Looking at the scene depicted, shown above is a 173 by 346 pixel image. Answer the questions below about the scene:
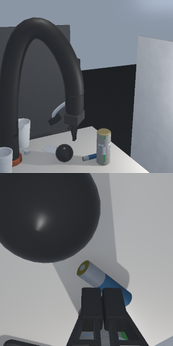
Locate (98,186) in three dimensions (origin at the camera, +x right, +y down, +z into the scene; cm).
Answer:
(1.0, -5.8, 14.1)

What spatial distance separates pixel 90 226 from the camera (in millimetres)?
100

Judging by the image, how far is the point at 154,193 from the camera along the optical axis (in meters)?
0.147

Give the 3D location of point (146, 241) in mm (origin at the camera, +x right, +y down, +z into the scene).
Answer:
(57, -17, 173)

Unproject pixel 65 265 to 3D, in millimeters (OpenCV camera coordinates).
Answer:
(-21, 6, 185)

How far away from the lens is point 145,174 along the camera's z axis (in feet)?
0.451

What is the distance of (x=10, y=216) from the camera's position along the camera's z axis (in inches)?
3.30

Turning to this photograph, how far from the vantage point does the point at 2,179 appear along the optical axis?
0.083 metres

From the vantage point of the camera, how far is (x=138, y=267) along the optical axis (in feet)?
0.624

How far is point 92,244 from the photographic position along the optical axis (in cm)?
17.2

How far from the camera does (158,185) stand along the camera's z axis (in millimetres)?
143

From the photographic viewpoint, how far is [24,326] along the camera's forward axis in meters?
0.239
